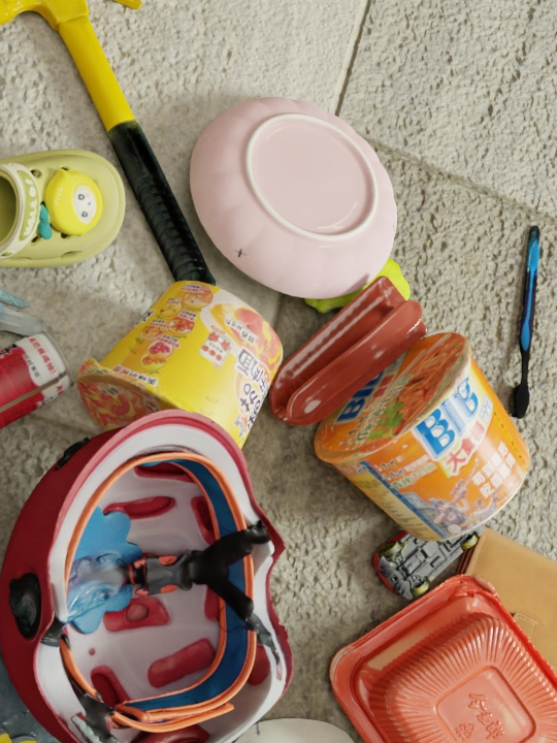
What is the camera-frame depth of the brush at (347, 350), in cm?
78.0
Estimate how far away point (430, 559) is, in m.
0.799
